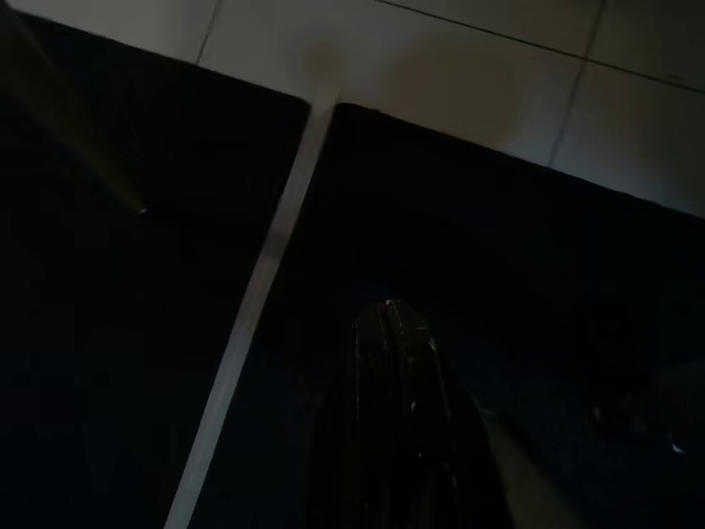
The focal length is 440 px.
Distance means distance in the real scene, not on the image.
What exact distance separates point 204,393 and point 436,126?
1.753 ft

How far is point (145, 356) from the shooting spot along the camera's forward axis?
65.9cm

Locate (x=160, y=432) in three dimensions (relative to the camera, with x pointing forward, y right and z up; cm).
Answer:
(64.4, -28.9, -24.9)

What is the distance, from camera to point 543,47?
695mm

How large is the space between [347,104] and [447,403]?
2.215 feet

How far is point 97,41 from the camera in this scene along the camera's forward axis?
723 millimetres

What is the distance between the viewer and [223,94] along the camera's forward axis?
70.3 centimetres

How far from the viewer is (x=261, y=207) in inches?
26.67

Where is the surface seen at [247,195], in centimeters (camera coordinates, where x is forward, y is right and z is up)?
(68.1, -16.8, 10.4)

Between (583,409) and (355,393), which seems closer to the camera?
(355,393)

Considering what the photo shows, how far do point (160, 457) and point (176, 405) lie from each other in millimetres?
79

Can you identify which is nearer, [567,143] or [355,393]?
[355,393]

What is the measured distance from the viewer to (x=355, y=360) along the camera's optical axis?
0.274 feet

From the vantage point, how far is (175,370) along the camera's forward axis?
654 mm

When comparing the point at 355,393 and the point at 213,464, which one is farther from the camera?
the point at 213,464

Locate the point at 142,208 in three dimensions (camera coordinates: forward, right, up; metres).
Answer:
(0.675, -0.329, 0.084)

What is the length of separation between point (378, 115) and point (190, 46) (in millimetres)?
332

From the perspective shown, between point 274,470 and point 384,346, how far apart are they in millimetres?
630

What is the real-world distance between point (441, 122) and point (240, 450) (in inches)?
22.59

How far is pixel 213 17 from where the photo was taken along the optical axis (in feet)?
2.368

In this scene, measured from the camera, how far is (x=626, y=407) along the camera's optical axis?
619 mm
